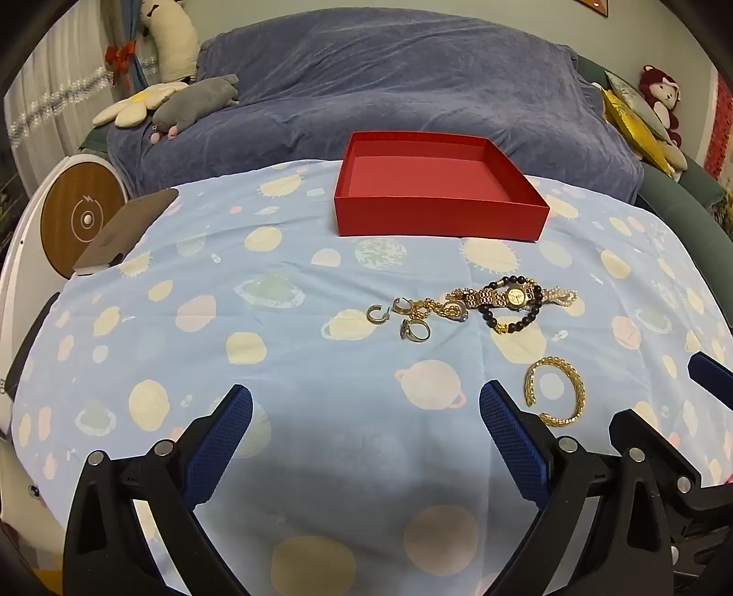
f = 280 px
Q: What's the depth to the blue throw at pixel (x=389, y=83)?
Options: 87.9 cm | 128.3 cm
A: 87.9 cm
Q: dist the gold watch at pixel (x=515, y=295) to the empty red box at pixel (x=440, y=215)?
Options: 6.6 cm | 11.2 cm | 18.9 cm | 32.0 cm
A: 11.2 cm
Q: Is the empty red box at pixel (x=440, y=215) nearer than 70 cm to the camera or not?
Options: No | Yes
A: Yes
